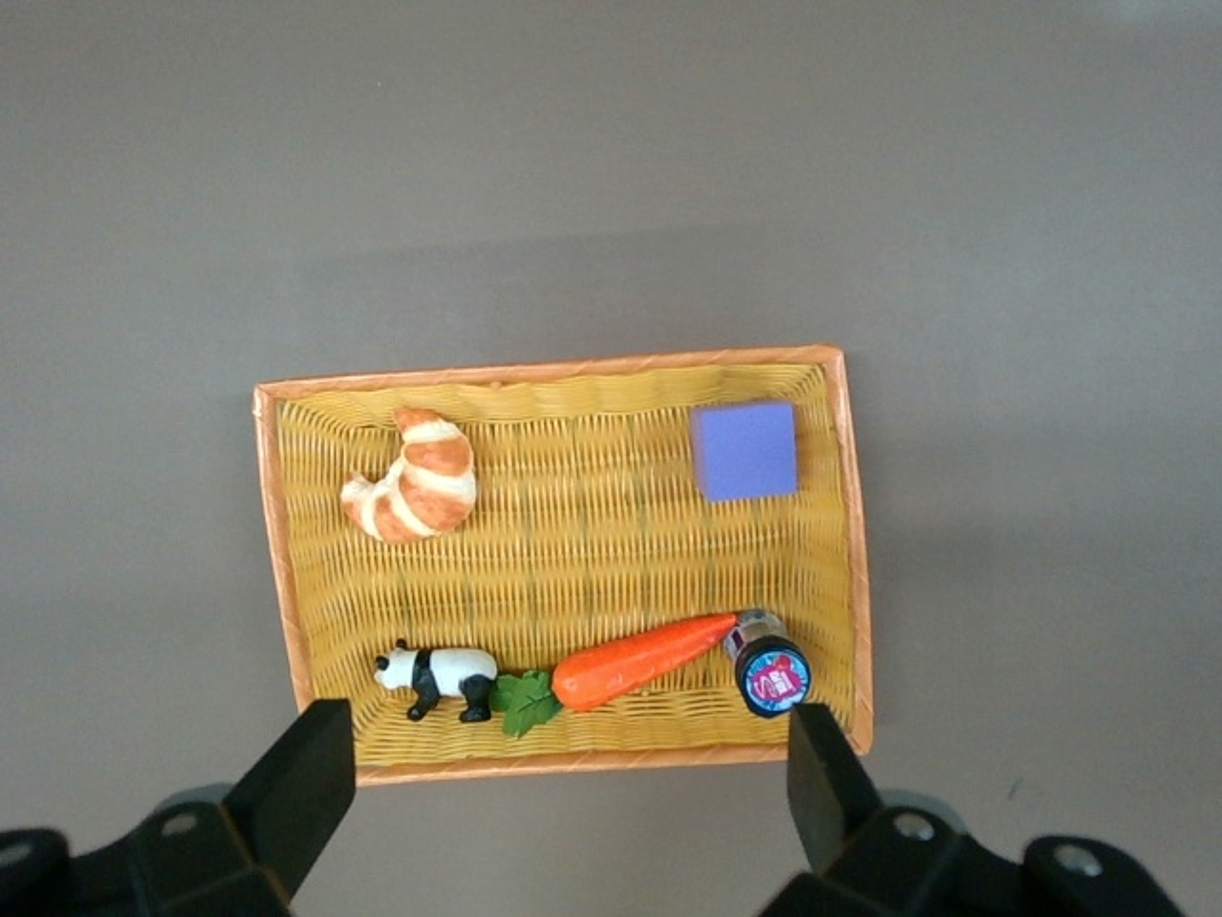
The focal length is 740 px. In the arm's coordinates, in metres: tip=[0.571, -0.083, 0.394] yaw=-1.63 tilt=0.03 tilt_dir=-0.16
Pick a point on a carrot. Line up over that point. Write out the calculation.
Carrot: pixel (600, 673)
Going straight down, the gripper lands at: (602, 520)
Error right in the picture ~ -0.004 m
Error up in the picture ~ -0.108 m
Picture right, in the arm's axes = (cos(yaw), sin(yaw)) = (cos(-1.63), sin(-1.63)) = (-0.059, -0.998)
Picture up, in the arm's axes = (-sin(yaw), cos(yaw)) = (0.998, -0.059)
Move = error right * picture right + error up * picture up = -0.004 * (-0.059, -0.998) + (-0.108) * (0.998, -0.059) = (-0.108, 0.010) m
Goal = tip + move = (0.571, -0.083) + (-0.108, 0.010) = (0.463, -0.073) m
Length of the move = sqrt((-0.108)**2 + 0.010**2) = 0.108 m
Lined up already (within 0.02 m)? 0.108 >= 0.02, so no
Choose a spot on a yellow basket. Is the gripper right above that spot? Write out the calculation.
Yellow basket: pixel (592, 543)
Going straight down, the gripper lands at: (602, 520)
Error right in the picture ~ -0.008 m
Error up in the picture ~ -0.018 m
Picture right, in the arm's axes = (cos(yaw), sin(yaw)) = (cos(-1.63), sin(-1.63)) = (-0.059, -0.998)
Picture up, in the arm's axes = (-sin(yaw), cos(yaw)) = (0.998, -0.059)
Move = error right * picture right + error up * picture up = -0.008 * (-0.059, -0.998) + (-0.018) * (0.998, -0.059) = (-0.017, 0.009) m
Goal = tip + move = (0.571, -0.083) + (-0.017, 0.009) = (0.554, -0.074) m
Length of the move = sqrt((-0.017)**2 + 0.009**2) = 0.019 m
Lined up (within 0.02 m)? 0.019 < 0.02, so yes
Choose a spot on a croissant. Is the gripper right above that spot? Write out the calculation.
Croissant: pixel (422, 497)
Going straight down, the gripper lands at: (602, 520)
Error right in the picture ~ -0.122 m
Error up in the picture ~ 0.024 m
Picture right, in the arm's axes = (cos(yaw), sin(yaw)) = (cos(-1.63), sin(-1.63)) = (-0.059, -0.998)
Picture up, in the arm's axes = (-sin(yaw), cos(yaw)) = (0.998, -0.059)
Move = error right * picture right + error up * picture up = -0.122 * (-0.059, -0.998) + 0.024 * (0.998, -0.059) = (0.031, 0.120) m
Goal = tip + move = (0.571, -0.083) + (0.031, 0.120) = (0.602, 0.037) m
Length of the move = sqrt(0.031**2 + 0.120**2) = 0.124 m
Lined up (within 0.02 m)? 0.124 >= 0.02, so no
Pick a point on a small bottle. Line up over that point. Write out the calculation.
Small bottle: pixel (770, 667)
Going straight down, the gripper lands at: (602, 520)
Error right in the picture ~ 0.108 m
Error up in the picture ~ -0.088 m
Picture right, in the arm's axes = (cos(yaw), sin(yaw)) = (cos(-1.63), sin(-1.63)) = (-0.059, -0.998)
Picture up, in the arm's axes = (-sin(yaw), cos(yaw)) = (0.998, -0.059)
Move = error right * picture right + error up * picture up = 0.108 * (-0.059, -0.998) + (-0.088) * (0.998, -0.059) = (-0.094, -0.103) m
Goal = tip + move = (0.571, -0.083) + (-0.094, -0.103) = (0.477, -0.186) m
Length of the move = sqrt((-0.094)**2 + (-0.103)**2) = 0.139 m
Lined up already (within 0.02 m)? 0.139 >= 0.02, so no
